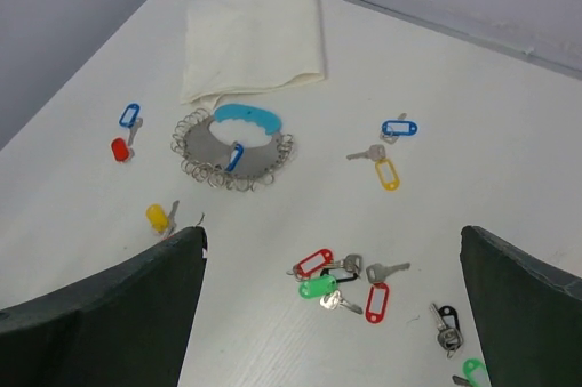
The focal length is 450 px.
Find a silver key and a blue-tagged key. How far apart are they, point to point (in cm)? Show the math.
Silver key: pixel (448, 336), depth ≈ 49.3 cm
Blue-tagged key: pixel (392, 128), depth ≈ 62.3 cm
Offset across the image ≈ 25.1 cm
Depth offset = 62.3 − 49.3 = 13.0 cm
Total distance = √(offset across the image² + depth offset²) = √(25.1² + 13.0²) = 28.3 cm
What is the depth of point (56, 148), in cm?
73.6
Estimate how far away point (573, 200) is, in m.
0.53
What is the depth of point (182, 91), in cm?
73.4
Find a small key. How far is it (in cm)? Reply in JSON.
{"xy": [377, 273], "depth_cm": 54.0}
